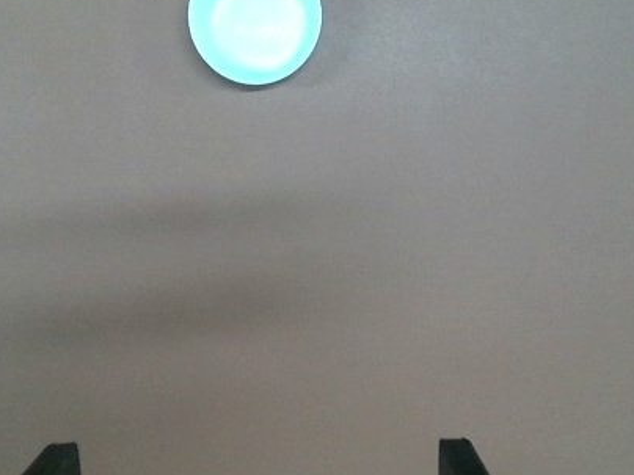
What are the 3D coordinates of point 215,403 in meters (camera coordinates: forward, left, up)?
(0.658, 0.110, -0.180)

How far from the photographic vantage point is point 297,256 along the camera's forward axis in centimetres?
62.8

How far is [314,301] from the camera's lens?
2.094 ft

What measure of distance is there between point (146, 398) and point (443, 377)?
0.32 m

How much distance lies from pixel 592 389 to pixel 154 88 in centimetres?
55.9

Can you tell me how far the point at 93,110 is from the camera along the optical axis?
595mm

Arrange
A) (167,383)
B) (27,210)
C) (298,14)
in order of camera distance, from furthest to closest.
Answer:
(167,383)
(27,210)
(298,14)

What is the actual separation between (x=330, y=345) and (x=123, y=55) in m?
0.36

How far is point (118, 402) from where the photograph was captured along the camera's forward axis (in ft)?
2.15

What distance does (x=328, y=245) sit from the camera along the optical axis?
627mm

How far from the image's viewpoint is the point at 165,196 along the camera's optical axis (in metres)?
0.61

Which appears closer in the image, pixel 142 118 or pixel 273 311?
pixel 142 118

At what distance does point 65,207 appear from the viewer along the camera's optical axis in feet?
2.01

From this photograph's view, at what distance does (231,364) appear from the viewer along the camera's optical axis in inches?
25.57

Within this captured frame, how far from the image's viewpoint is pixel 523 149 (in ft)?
2.01

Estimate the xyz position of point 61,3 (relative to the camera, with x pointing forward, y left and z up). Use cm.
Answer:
(57.5, 24.7, 22.7)

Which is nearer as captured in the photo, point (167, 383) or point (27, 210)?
point (27, 210)

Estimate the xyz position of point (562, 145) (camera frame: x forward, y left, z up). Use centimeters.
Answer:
(61.2, -24.6, 9.3)

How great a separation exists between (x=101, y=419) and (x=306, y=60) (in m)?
0.44

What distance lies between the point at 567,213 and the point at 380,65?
24.4cm

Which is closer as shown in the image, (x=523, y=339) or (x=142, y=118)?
(x=142, y=118)

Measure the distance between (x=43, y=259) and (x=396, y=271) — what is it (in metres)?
0.37

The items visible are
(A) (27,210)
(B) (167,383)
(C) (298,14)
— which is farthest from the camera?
(B) (167,383)
